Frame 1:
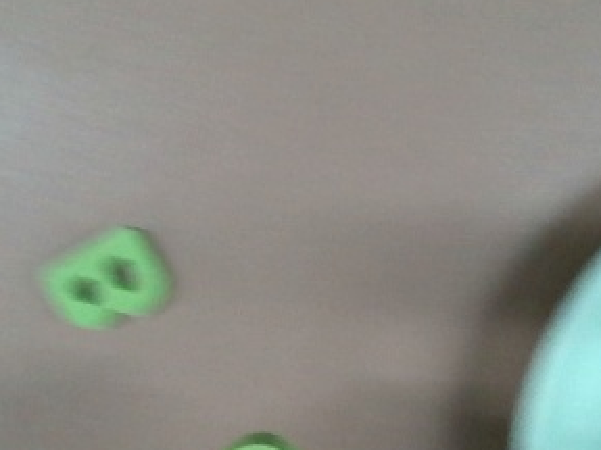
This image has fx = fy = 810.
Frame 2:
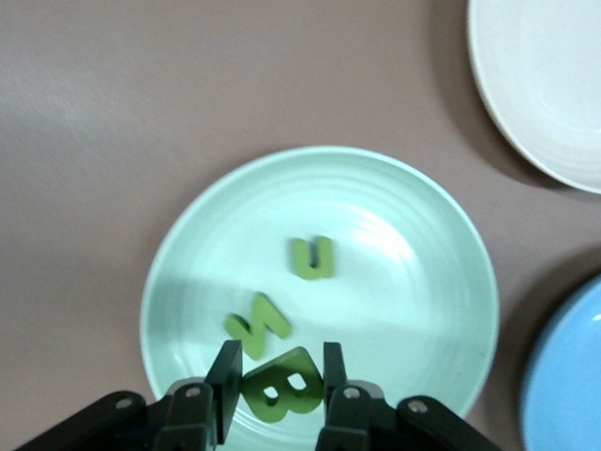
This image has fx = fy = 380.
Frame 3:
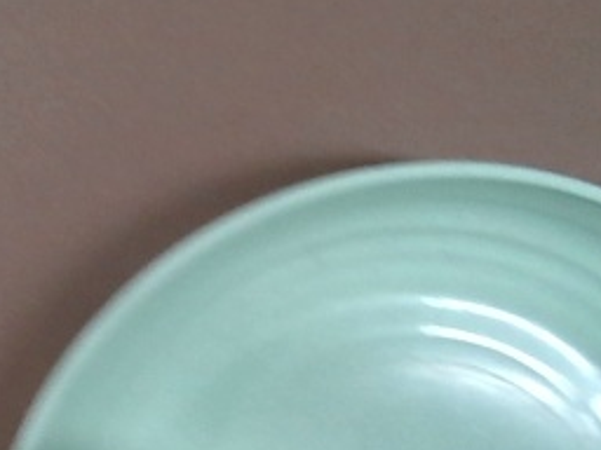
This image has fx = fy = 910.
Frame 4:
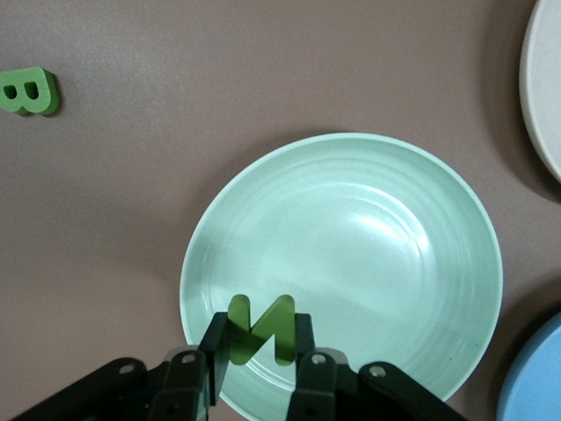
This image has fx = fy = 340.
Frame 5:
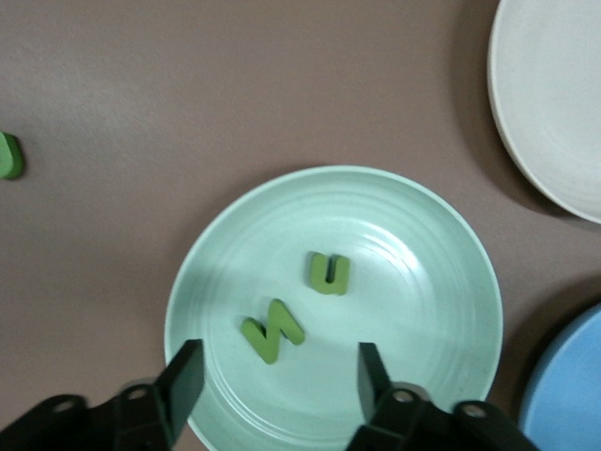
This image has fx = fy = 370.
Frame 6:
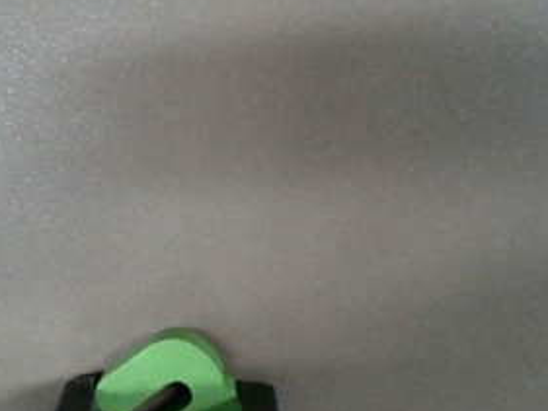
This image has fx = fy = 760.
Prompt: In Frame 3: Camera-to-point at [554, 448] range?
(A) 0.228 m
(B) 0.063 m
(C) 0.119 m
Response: (A) 0.228 m

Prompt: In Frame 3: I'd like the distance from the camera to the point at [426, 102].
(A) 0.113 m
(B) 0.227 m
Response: (B) 0.227 m

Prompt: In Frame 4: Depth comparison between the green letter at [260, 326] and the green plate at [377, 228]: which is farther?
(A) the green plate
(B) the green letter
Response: (A) the green plate

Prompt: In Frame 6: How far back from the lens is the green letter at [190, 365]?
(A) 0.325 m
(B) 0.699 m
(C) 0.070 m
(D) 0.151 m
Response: (D) 0.151 m

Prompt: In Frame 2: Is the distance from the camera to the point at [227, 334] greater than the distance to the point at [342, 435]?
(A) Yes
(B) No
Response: (A) Yes

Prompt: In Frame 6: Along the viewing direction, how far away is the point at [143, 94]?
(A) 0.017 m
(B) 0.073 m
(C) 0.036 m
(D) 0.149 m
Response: (D) 0.149 m

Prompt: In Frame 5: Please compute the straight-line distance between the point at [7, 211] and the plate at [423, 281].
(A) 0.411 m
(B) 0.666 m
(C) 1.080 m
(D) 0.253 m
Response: (D) 0.253 m

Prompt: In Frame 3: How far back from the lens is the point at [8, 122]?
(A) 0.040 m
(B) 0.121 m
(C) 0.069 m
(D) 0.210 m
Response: (D) 0.210 m

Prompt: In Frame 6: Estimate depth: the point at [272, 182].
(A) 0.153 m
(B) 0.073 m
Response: (A) 0.153 m

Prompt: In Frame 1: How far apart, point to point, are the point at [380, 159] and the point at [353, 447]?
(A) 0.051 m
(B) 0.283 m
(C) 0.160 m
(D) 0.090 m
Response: (D) 0.090 m

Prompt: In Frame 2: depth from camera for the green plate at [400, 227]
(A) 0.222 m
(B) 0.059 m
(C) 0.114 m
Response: (A) 0.222 m

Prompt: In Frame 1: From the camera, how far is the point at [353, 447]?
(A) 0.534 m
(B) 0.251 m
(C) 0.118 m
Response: (B) 0.251 m

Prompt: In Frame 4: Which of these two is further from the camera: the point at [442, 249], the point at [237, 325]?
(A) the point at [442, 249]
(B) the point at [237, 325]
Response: (A) the point at [442, 249]

